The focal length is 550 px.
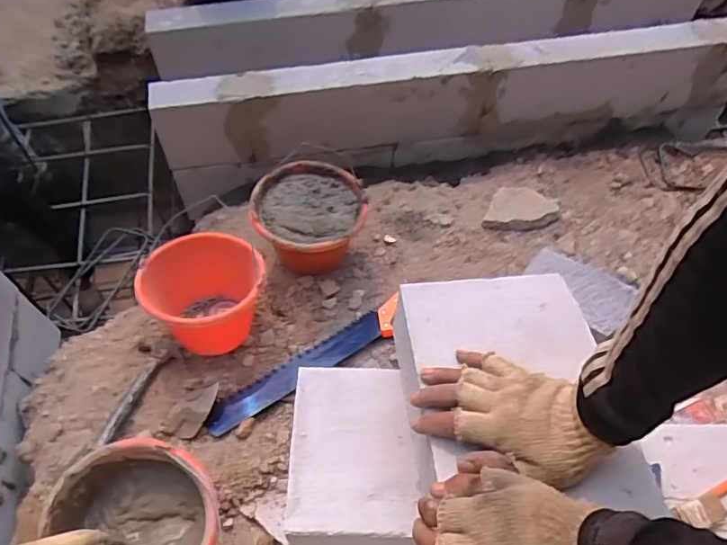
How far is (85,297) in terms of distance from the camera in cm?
187.6

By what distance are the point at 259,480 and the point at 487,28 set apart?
54.14 inches

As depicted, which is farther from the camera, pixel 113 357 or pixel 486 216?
pixel 486 216

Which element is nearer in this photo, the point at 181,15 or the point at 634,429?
the point at 634,429

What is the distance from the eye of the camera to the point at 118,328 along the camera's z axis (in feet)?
3.739

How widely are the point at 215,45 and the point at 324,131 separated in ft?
1.317

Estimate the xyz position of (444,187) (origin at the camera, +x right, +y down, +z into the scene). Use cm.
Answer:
(20.4, -21.6, 144.1)

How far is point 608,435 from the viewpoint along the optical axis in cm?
47.6

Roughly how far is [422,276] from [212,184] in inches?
25.12

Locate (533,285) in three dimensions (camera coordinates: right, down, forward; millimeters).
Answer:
(198, 17, 657)

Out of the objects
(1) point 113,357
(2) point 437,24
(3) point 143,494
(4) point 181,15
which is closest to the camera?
(3) point 143,494

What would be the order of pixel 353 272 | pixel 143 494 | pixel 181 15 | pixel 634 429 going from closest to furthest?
1. pixel 634 429
2. pixel 143 494
3. pixel 353 272
4. pixel 181 15

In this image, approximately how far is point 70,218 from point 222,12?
0.815 m

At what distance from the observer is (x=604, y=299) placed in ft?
3.391

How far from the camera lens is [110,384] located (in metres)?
1.034

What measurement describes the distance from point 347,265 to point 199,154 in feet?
1.611

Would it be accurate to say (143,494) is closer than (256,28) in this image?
Yes

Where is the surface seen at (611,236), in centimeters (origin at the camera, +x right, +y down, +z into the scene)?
(59.4, -8.4, 136.9)

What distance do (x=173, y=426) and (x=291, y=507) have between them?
510 millimetres

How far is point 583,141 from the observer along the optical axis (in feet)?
5.348

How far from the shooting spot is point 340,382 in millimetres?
670

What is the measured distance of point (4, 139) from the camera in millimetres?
1650

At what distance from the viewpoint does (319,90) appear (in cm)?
134.3
